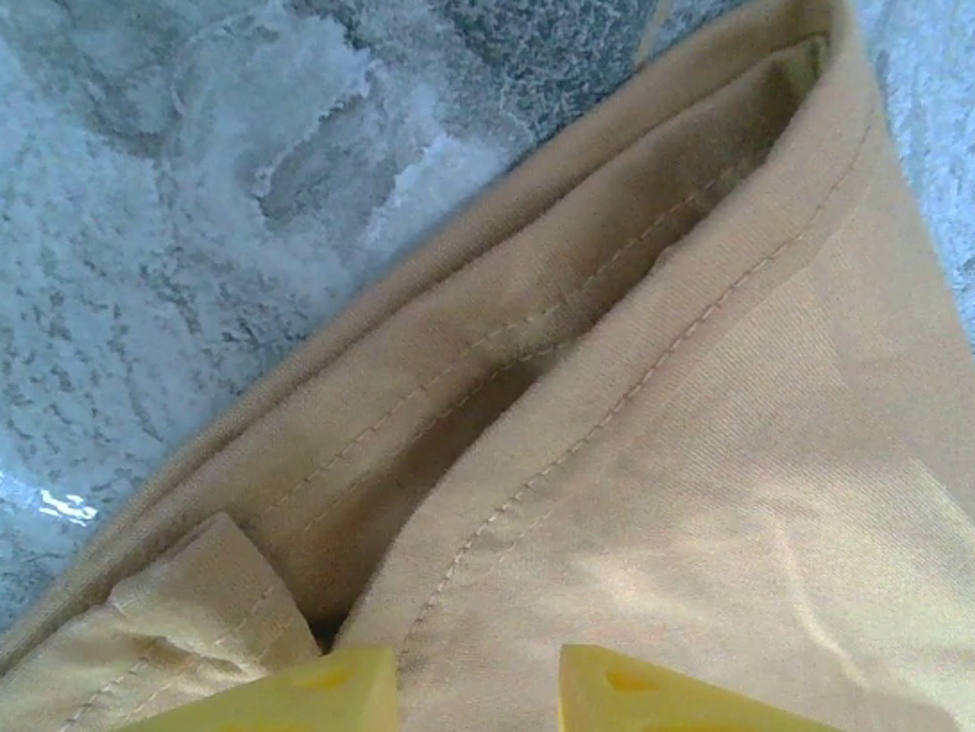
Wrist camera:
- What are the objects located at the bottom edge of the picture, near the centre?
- Two yellow gripper jaws
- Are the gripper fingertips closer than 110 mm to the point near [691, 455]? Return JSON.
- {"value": true}
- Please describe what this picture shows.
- A folded piece of tan fabric with stitched hems lies on a mottled blue-grey surface, with the two yellow jaws of a gripper visible at the bottom edge.
